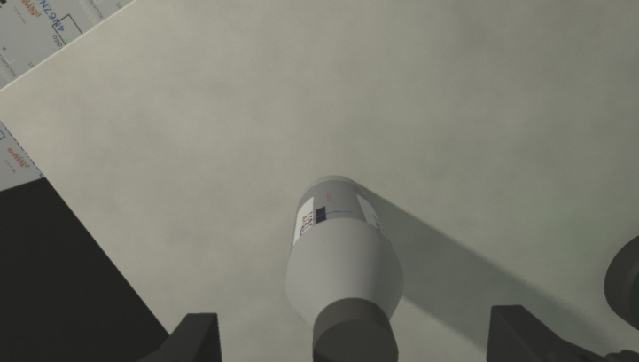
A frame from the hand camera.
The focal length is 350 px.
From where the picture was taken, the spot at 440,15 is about 0.24 m away.
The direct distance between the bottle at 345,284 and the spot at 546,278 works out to 0.23 m.
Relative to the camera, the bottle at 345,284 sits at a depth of 0.14 m.
